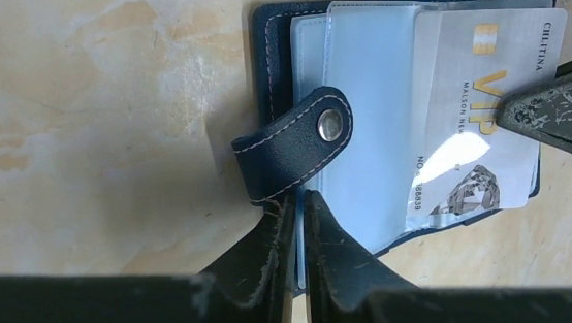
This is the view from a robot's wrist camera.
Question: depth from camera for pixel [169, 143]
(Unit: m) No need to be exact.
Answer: 0.13 metres.

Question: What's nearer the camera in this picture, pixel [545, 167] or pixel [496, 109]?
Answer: Pixel [496, 109].

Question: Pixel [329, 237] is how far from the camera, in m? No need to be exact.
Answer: 0.10 metres.

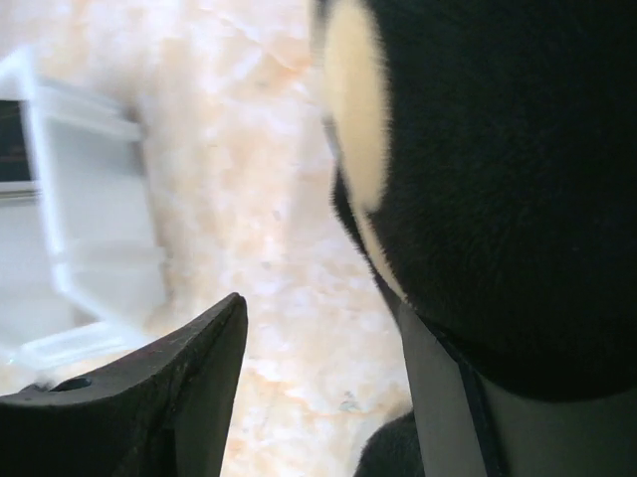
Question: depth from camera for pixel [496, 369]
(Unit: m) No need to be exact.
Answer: 0.08 metres.

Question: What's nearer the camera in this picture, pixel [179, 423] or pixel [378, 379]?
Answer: Pixel [179, 423].

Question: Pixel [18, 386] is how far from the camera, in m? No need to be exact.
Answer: 0.37 metres.

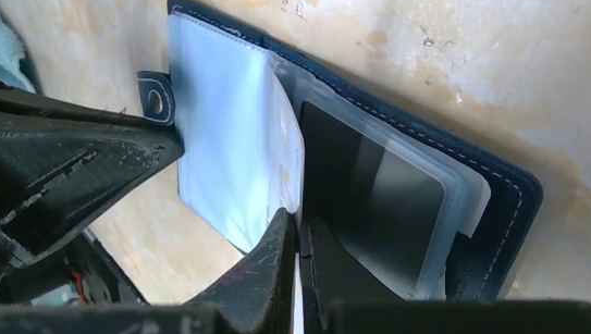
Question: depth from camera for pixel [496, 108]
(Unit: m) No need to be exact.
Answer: 0.11 metres.

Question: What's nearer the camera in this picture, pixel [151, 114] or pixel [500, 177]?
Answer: Pixel [500, 177].

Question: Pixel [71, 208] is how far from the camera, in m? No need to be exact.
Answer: 0.21 metres.

